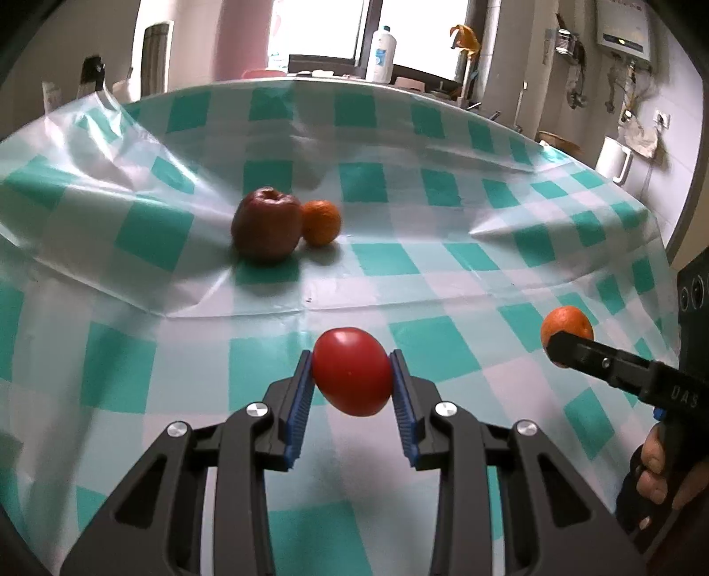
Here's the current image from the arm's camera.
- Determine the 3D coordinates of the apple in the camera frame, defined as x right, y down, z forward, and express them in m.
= -0.071, -0.054, 0.211
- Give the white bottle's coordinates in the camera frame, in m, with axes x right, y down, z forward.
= 0.094, -0.798, 0.727
